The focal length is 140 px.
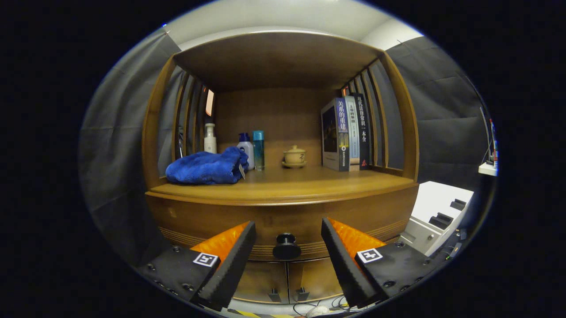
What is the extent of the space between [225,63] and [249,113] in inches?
10.85

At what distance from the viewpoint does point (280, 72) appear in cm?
40.2

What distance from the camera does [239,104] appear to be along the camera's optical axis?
54.2 cm

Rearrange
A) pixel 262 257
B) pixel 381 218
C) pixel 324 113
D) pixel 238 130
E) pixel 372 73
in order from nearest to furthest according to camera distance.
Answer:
pixel 262 257 → pixel 381 218 → pixel 372 73 → pixel 324 113 → pixel 238 130

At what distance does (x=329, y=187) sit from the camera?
0.245 m

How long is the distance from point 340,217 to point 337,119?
1.030ft

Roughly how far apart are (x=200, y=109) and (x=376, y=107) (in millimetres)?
559

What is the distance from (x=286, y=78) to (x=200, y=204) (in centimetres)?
53.1

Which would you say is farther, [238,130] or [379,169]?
[238,130]

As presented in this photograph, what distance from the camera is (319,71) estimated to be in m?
0.390

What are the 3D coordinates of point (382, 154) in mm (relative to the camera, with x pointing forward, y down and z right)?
(334, -32, 261)

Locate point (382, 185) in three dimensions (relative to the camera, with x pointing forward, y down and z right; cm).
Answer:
(22.7, 4.4, 17.9)

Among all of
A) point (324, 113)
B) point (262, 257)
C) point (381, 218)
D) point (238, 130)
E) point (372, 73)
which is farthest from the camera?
point (238, 130)

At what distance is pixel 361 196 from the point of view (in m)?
0.210

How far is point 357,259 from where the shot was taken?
6.2cm

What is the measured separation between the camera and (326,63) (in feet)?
1.072

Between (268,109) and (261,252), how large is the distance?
55.8 centimetres

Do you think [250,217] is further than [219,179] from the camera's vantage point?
No

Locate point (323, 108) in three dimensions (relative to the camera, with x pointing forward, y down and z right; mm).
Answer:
(510, -251, 142)

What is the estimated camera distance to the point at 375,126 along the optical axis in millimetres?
348

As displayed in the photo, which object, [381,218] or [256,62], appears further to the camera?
[256,62]

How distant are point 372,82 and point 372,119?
13.5cm

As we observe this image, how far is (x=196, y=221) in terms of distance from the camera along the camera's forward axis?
20.0 cm
